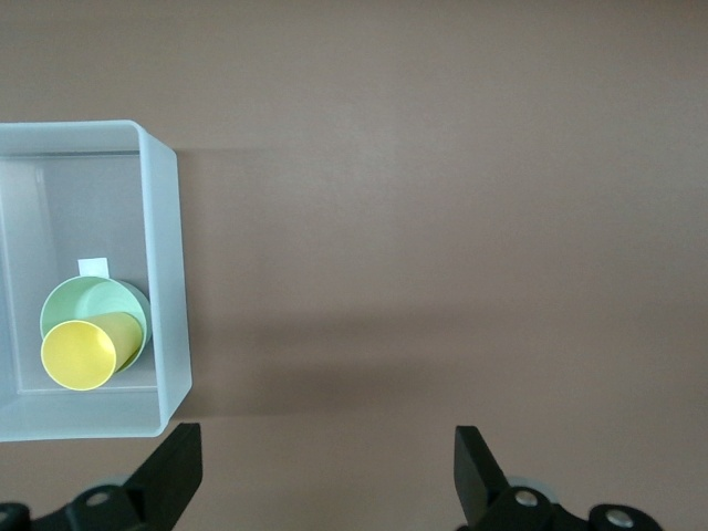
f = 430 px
the cup at <79, 354> z-depth: 452 mm
the bowl at <76, 305> distance to camera: 525 mm
lens-to-spot at <47, 303> distance: 485 mm
